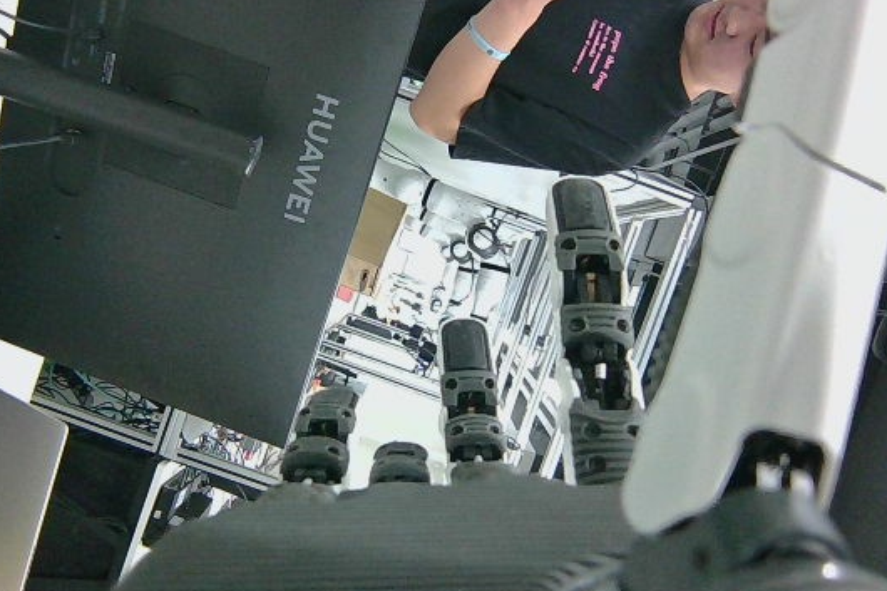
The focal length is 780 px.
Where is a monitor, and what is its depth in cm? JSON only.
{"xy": [256, 5], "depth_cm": 59.9}
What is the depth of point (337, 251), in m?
0.647
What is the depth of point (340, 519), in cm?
9.3
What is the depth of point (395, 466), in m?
0.215
